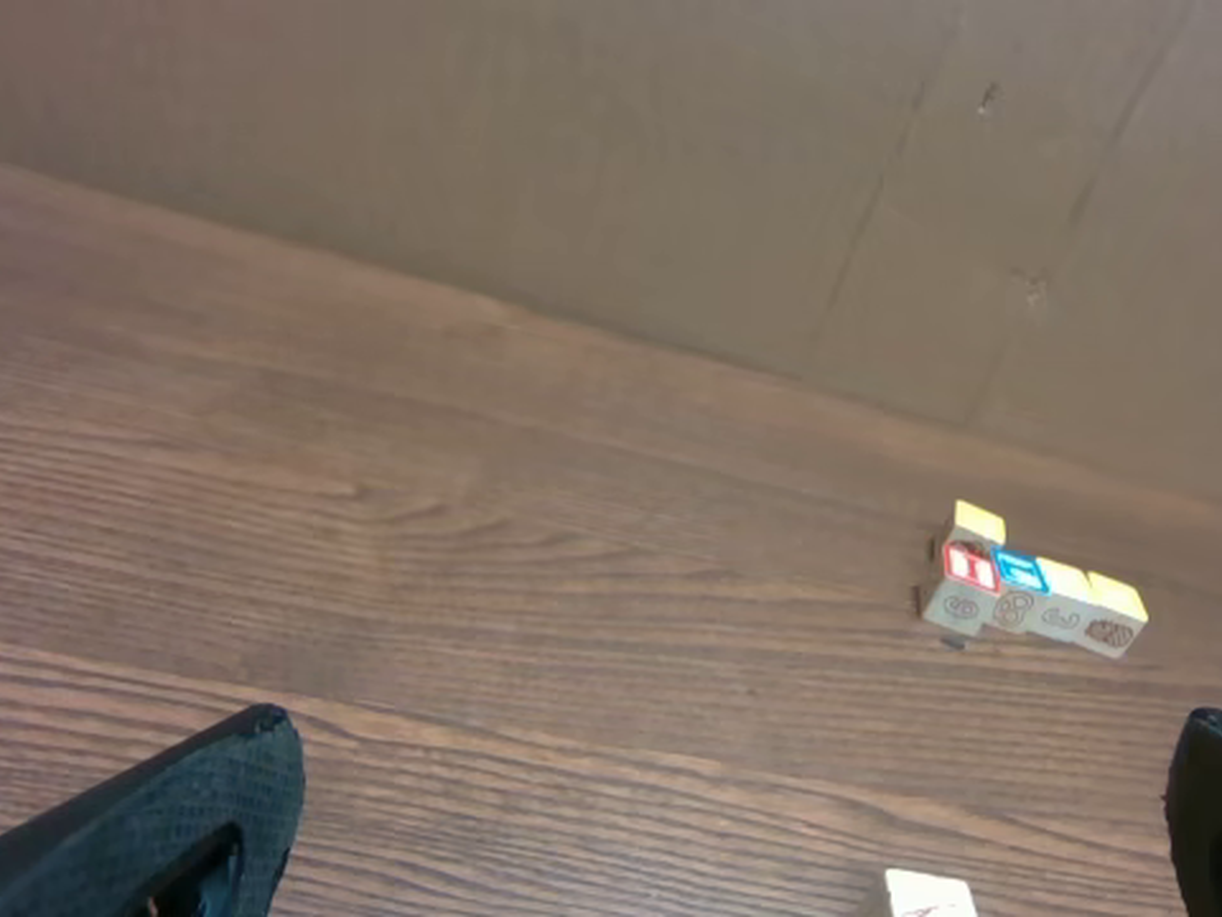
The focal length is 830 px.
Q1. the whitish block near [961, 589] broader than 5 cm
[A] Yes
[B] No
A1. [B]

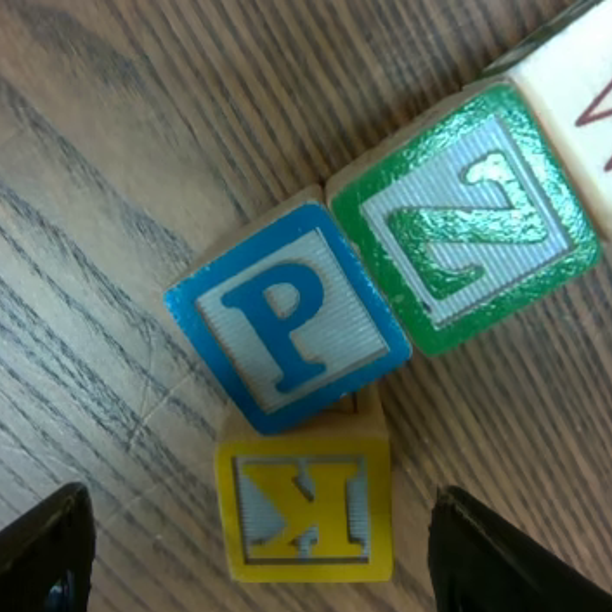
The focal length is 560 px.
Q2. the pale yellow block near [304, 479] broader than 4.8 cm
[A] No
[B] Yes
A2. [A]

